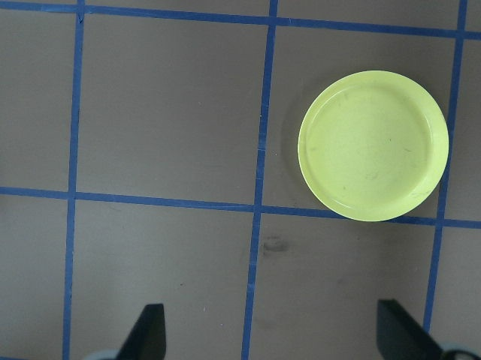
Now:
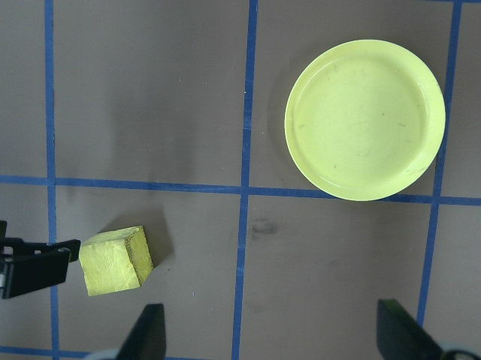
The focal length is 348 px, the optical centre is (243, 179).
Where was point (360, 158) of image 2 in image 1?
[368, 181]
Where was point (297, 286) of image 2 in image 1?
[306, 304]
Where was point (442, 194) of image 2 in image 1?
[445, 217]
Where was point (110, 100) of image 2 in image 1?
[132, 120]
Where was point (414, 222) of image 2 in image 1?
[419, 243]
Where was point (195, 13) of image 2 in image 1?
[215, 42]
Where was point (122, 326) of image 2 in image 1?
hidden
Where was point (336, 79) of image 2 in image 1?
[346, 106]
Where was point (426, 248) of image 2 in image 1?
[431, 269]
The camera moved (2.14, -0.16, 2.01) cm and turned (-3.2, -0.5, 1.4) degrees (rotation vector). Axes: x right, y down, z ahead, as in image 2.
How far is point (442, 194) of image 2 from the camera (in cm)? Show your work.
In image 1: (445, 217)
Lens distortion: small
With the camera's turn undone = (445, 217) rotated by (3.2, 0.5, -1.4) degrees = (449, 193)
Disparity in x = 449 − 442 = 7 px, too small to triangulate
Depth ≈ 43.1 cm
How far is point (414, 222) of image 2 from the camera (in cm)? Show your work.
In image 1: (419, 243)
Lens distortion: small
With the camera's turn undone = (419, 243) rotated by (3.2, 0.5, -1.4) degrees = (423, 219)
Disparity in x = 423 − 414 = 9 px, too small to triangulate
Depth ≈ 43.6 cm
